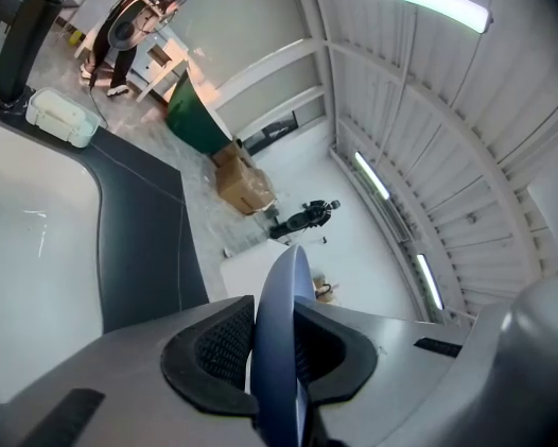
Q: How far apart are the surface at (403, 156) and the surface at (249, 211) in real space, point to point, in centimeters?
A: 277 cm
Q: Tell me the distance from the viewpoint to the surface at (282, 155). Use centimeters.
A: 384 cm
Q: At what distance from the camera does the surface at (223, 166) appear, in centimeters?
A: 234 cm
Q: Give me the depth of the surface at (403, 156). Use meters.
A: 2.25 m
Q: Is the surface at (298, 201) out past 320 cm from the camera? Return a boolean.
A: True
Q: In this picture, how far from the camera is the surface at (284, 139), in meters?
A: 3.52 m
